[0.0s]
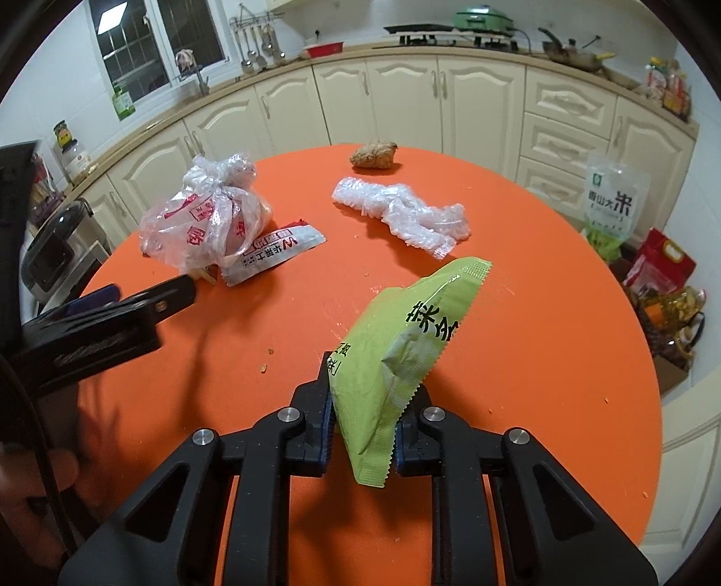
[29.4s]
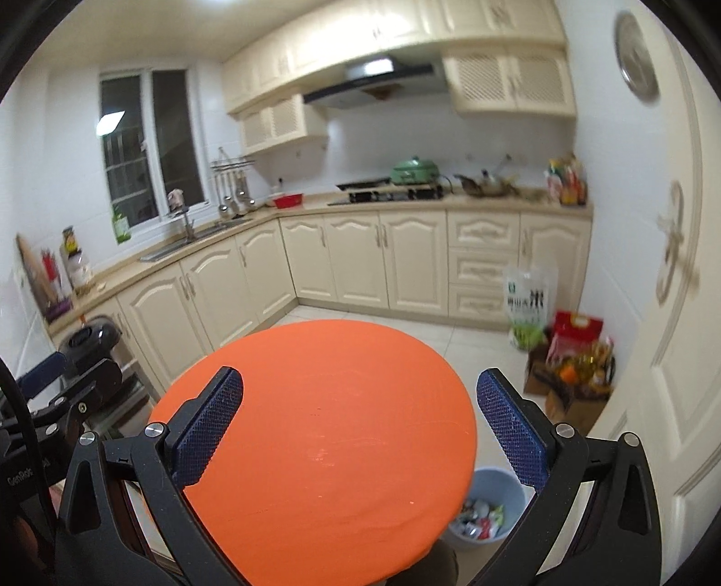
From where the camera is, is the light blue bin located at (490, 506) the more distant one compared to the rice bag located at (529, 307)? no
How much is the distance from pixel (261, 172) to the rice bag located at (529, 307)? ~2.448 m
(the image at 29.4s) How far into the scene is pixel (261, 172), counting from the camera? ~2.368 m
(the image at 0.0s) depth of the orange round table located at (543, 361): ~0.113 m
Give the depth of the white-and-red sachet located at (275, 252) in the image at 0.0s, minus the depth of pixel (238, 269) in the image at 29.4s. -1.480 m
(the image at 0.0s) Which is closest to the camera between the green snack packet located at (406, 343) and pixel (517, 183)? the green snack packet located at (406, 343)
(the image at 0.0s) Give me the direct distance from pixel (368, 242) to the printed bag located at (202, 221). ~0.107 m
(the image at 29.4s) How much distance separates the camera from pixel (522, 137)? ~1.407 m
